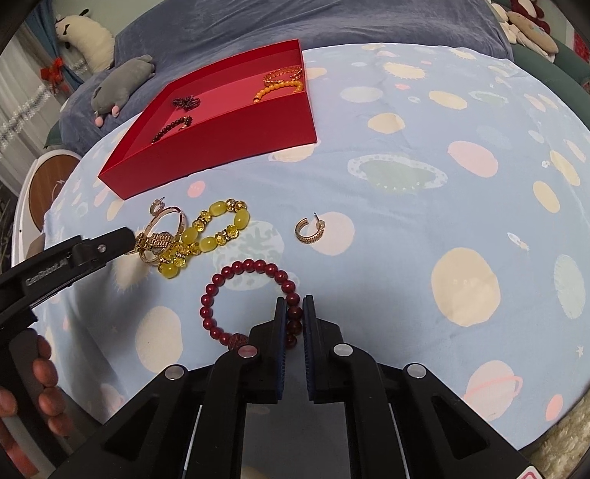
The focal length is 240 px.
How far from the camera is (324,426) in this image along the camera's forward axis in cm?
9.0

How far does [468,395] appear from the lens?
7.7 centimetres

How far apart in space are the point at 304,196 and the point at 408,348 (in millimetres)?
117

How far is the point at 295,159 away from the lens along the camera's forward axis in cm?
18.5

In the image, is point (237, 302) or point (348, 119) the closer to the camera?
point (237, 302)

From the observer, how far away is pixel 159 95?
11.63 inches

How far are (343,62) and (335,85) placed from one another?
9.9 cm

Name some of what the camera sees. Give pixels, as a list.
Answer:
- dark red bead bracelet [214,287]

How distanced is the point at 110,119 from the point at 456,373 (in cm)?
136.3

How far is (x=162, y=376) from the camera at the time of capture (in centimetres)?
5.9

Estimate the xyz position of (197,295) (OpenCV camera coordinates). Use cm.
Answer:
(-6.4, 3.7, 14.5)

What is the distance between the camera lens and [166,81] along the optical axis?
28.82 inches

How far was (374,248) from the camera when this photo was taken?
13.2 centimetres

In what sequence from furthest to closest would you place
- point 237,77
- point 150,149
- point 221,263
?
1. point 237,77
2. point 150,149
3. point 221,263

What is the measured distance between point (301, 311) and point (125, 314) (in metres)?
0.148

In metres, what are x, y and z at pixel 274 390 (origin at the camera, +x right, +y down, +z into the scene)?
(-0.006, 0.046, 0.062)

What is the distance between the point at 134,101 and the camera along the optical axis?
0.763 metres

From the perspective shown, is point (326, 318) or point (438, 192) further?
point (438, 192)
